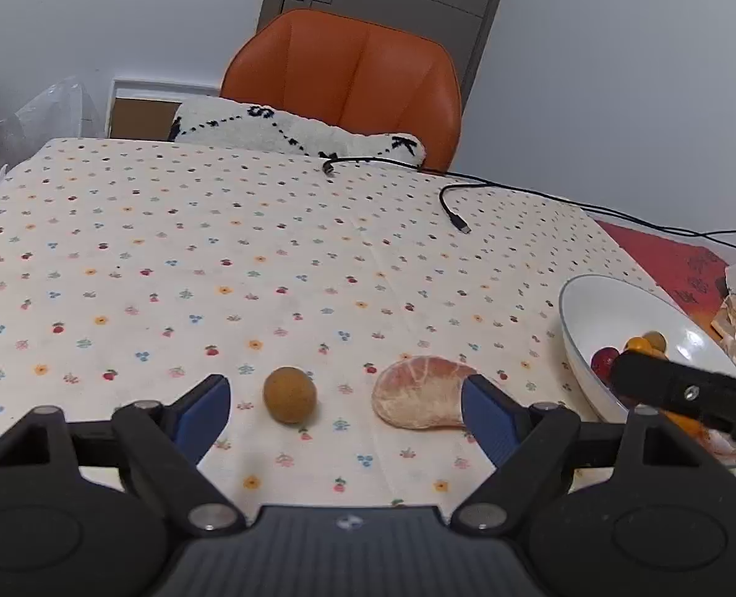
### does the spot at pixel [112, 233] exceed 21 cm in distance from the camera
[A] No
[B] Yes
[B]

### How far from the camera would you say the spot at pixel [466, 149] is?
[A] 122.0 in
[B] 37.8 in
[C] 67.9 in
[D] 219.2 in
[C]

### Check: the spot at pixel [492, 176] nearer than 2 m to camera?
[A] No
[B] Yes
[B]

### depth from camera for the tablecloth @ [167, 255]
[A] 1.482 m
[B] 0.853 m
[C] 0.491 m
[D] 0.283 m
[D]

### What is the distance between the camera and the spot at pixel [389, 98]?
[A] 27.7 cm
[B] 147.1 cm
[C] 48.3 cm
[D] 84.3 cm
[D]

